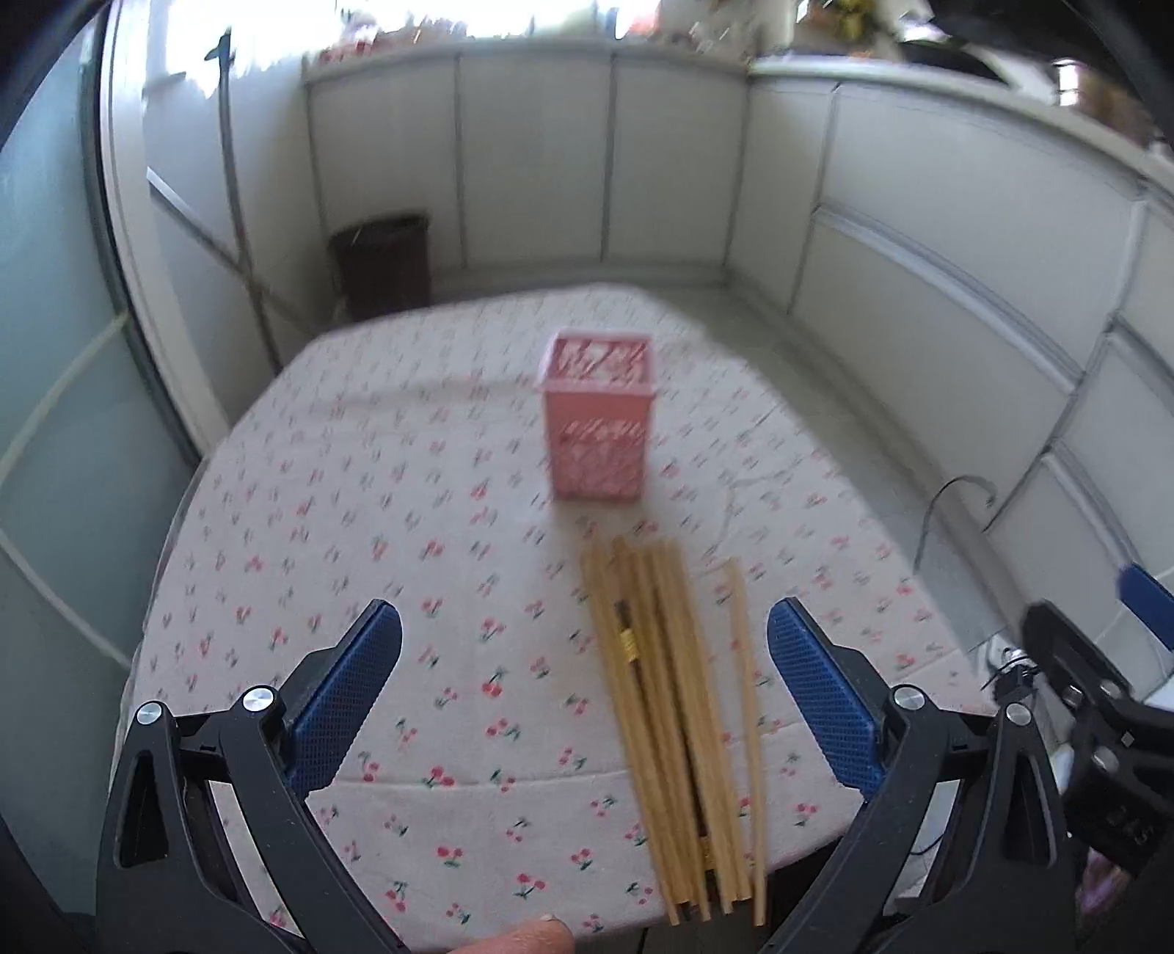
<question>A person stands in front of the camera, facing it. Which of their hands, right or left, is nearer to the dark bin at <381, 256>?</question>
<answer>right</answer>
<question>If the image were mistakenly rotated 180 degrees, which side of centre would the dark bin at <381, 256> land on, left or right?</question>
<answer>right</answer>
